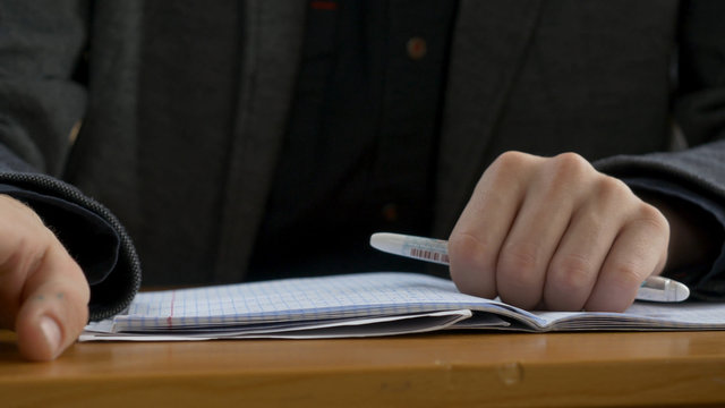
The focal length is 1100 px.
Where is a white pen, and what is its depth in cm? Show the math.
Position in the image: (441, 257)
Edge pixels: (370, 239), (688, 294)
Apparent size = √((688 - 370)² + (294 - 239)²) = 323 px
True size ≈ 13.2 cm
Distance = focal length · true size / apparent size = 1100 · 13.2 / 323 = 45.0 cm
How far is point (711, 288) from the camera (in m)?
0.468
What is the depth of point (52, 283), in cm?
34.9
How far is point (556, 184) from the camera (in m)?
0.424
